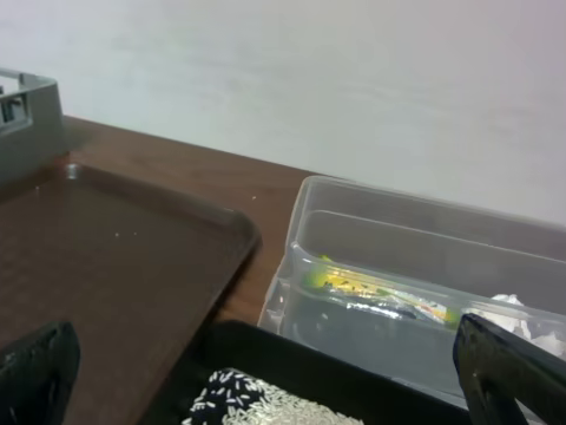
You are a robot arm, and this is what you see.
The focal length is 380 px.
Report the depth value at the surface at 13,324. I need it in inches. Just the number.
11.0
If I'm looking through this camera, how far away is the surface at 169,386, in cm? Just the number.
24.7
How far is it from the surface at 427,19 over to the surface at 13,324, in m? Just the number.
0.560
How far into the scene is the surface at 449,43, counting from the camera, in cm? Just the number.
50.7
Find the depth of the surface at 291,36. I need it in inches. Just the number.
21.4
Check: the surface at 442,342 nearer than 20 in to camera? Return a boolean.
True
